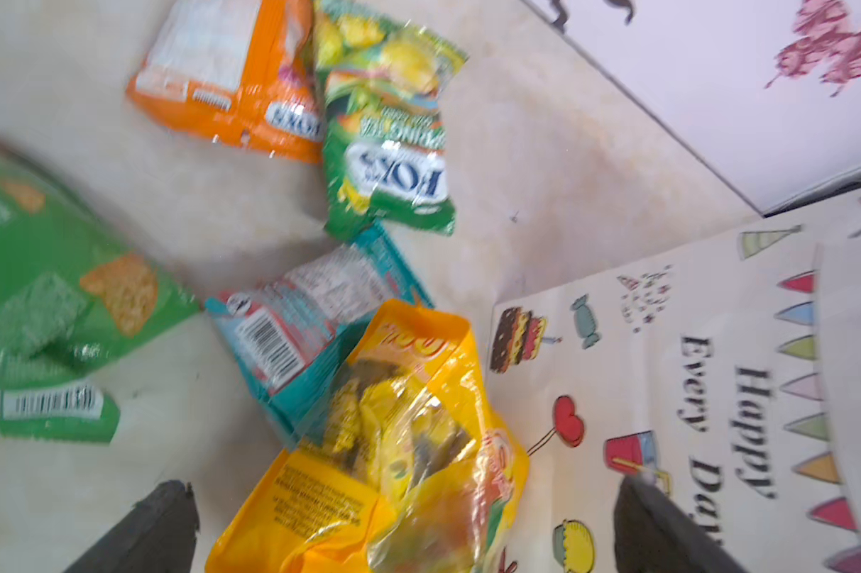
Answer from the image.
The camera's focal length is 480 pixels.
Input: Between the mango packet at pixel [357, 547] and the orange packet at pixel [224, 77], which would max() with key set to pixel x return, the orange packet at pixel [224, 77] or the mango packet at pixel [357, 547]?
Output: The mango packet
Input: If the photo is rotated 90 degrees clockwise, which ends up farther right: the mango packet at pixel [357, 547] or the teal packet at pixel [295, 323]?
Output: The teal packet
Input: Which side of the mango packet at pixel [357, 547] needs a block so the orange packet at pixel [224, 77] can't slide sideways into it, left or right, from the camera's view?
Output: Left
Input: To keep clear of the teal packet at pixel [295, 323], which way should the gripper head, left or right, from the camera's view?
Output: Right
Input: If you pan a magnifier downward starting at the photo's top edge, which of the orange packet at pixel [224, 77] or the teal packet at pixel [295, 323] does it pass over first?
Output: The orange packet
